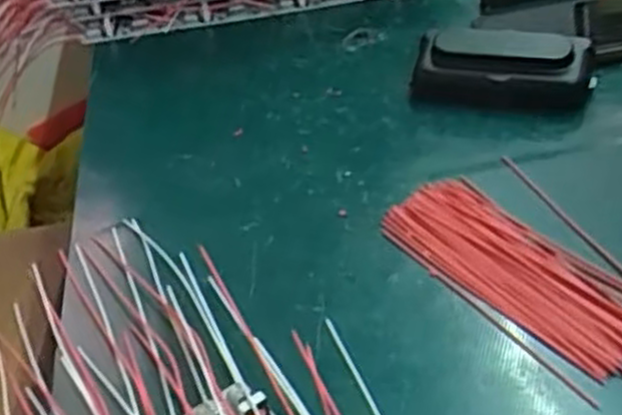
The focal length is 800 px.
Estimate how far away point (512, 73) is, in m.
0.474
